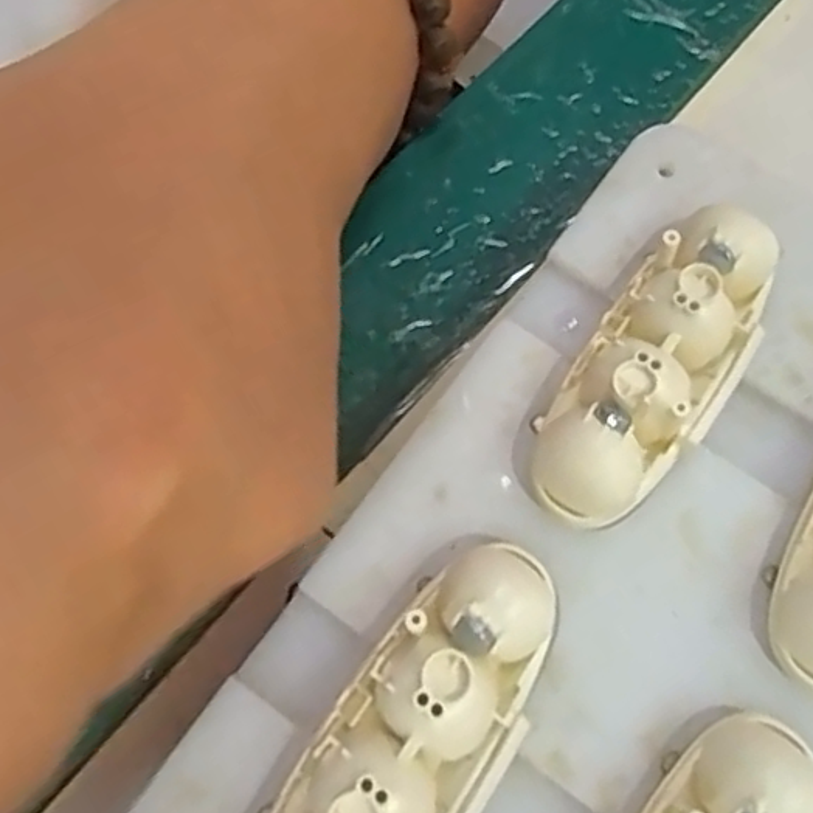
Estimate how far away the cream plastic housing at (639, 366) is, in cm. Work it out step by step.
Opposite edges: (757, 217), (560, 517)
Actual size ≈ 6.2 cm
Apparent size = √((757 - 560)² + (517 - 217)²) = 359 px
Focal length ≈ 890 px
Distance = focal length × actual size / apparent size = 890 × 6.2 / 359 = 15.4 cm
